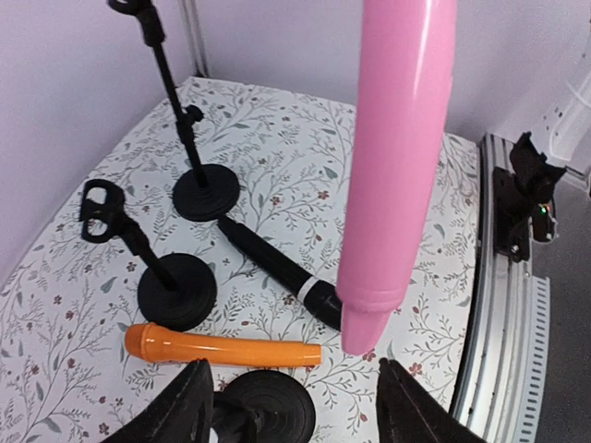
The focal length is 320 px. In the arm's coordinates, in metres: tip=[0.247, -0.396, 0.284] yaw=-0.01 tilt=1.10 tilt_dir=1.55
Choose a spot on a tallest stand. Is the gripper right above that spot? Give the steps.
Tallest stand: pixel (206, 193)
Going straight down, the gripper lands at: (293, 409)
Gap right in the image ≈ -0.133 m
Gap up in the image ≈ 0.303 m
Image right, in the arm's axes = (cos(yaw), sin(yaw)) = (cos(-0.01), sin(-0.01)) = (1.000, -0.010)
Image up, in the arm's axes = (-sin(yaw), cos(yaw)) = (0.010, 1.000)
Move = gap right × image right + gap up × image up = -0.133 × (1.000, -0.010) + 0.303 × (0.010, 1.000) = (-0.130, 0.304) m
New position = tip + move = (0.247, -0.396) + (-0.130, 0.304) = (0.117, -0.092) m
Length of the move = √((-0.130)² + 0.304²) = 0.331 m
Lined up (within 0.02 m)? 0.331 ≥ 0.02, so no
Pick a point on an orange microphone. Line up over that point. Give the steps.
Orange microphone: pixel (150, 341)
Going straight down, the gripper lands at: (293, 409)
Gap right in the image ≈ -0.162 m
Gap up in the image ≈ 0.064 m
Image right, in the arm's axes = (cos(yaw), sin(yaw)) = (cos(-0.01), sin(-0.01)) = (1.000, -0.010)
Image up, in the arm's axes = (-sin(yaw), cos(yaw)) = (0.010, 1.000)
Move = gap right × image right + gap up × image up = -0.162 × (1.000, -0.010) + 0.064 × (0.010, 1.000) = (-0.161, 0.066) m
New position = tip + move = (0.247, -0.396) + (-0.161, 0.066) = (0.086, -0.330) m
Length of the move = √((-0.161)² + 0.066²) = 0.174 m
Lined up before moving (within 0.02 m)? 0.174 ≥ 0.02, so no
